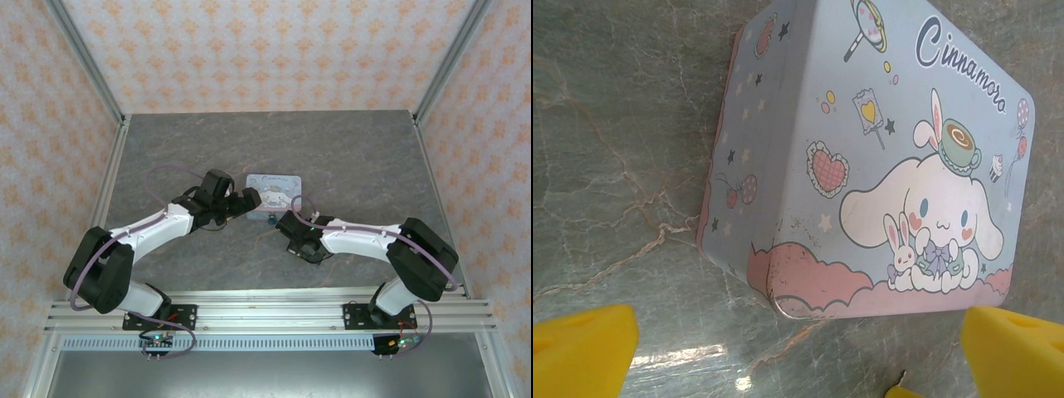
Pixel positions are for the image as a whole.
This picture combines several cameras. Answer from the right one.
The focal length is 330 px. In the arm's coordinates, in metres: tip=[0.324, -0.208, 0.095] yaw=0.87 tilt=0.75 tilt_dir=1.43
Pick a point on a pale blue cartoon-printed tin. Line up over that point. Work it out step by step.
Pale blue cartoon-printed tin: at (865, 166)
Spot straight below the gripper: (781, 311)
Gap right in the image ≈ 0.036 m
Gap up in the image ≈ 0.045 m
Image right, in the arm's axes = (cos(yaw), sin(yaw)) = (cos(0.87), sin(0.87)) = (0.645, 0.764)
Image up, in the arm's axes = (-sin(yaw), cos(yaw)) = (-0.764, 0.645)
Move = gap right × image right + gap up × image up = 0.036 × (0.645, 0.764) + 0.045 × (-0.764, 0.645) = (-0.011, 0.057) m
Goal = tip + move = (0.324, -0.208) + (-0.011, 0.057) = (0.313, -0.151) m
Distance to move = √((-0.011)² + 0.057²) = 0.058 m
Lined up before moving (within 0.02 m)? 0.058 ≥ 0.02, so no
